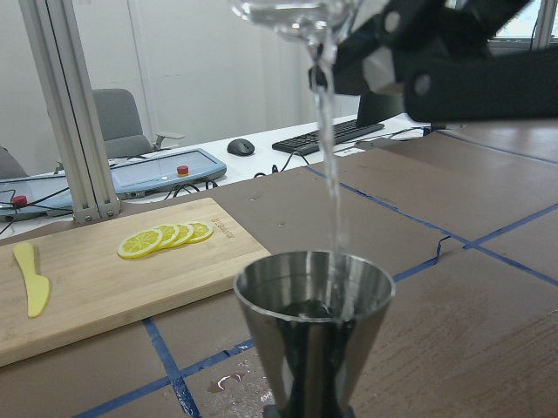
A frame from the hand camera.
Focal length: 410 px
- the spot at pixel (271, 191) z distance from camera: 730 mm
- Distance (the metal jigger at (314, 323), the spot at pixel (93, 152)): 583 mm
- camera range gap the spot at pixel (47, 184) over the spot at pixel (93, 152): 431 mm
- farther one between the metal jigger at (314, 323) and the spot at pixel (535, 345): the spot at pixel (535, 345)
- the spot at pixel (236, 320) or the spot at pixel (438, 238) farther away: the spot at pixel (438, 238)
